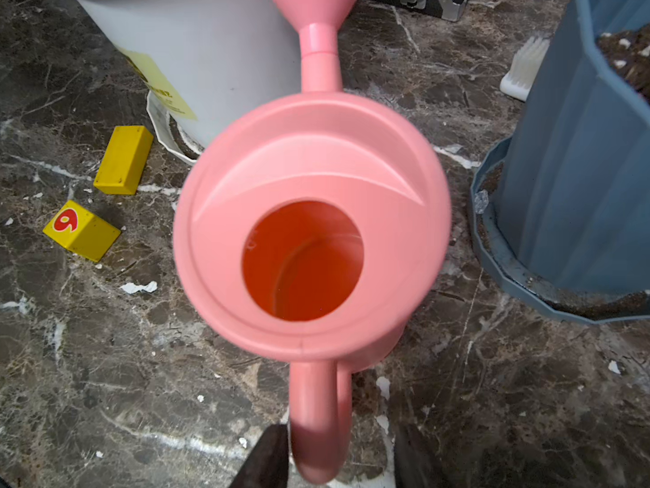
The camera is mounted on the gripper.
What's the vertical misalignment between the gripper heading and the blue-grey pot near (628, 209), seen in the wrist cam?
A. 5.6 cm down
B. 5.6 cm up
B.
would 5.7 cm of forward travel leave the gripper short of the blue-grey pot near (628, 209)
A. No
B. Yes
A.
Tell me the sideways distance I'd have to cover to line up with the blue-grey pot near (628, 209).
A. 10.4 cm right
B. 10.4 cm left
A.
